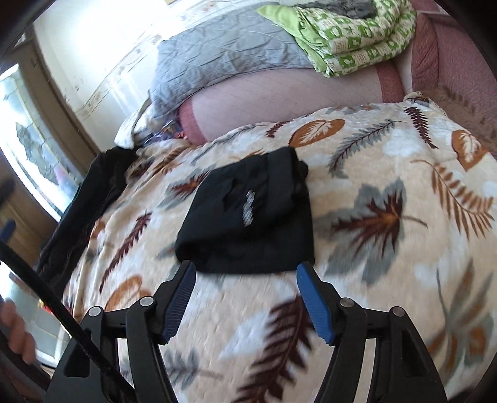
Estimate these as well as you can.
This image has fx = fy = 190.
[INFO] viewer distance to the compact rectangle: 22 cm
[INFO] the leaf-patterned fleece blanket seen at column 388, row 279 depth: 15 cm
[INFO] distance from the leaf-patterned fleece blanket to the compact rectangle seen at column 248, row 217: 18 cm
